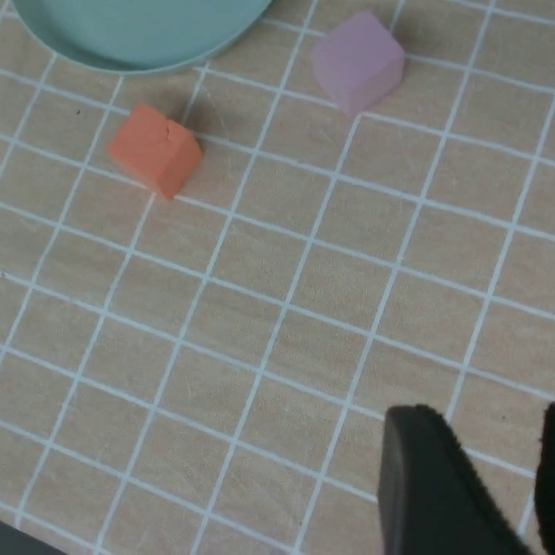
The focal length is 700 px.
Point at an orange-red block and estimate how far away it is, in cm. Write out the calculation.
Position in the image: (156, 151)
Opposite edges: (121, 127), (190, 174)
Apparent span = sqrt((190 - 121)**2 + (174 - 127)**2) = 83 px
Real span ~ 4.7 cm
Distance = focal length * real span / apparent span = 700 * 4.7 / 83 = 39.6 cm
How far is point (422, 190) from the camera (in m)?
0.382
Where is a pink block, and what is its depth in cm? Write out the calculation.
Position in the image: (358, 55)
Opposite edges: (323, 89), (392, 37)
Apparent span = sqrt((392 - 323)**2 + (89 - 37)**2) = 86 px
Real span ~ 4.4 cm
Distance = focal length * real span / apparent span = 700 * 4.4 / 86 = 35.8 cm
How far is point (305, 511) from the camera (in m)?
0.358
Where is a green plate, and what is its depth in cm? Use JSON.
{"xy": [118, 35], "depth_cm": 43.3}
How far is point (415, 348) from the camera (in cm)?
36.5
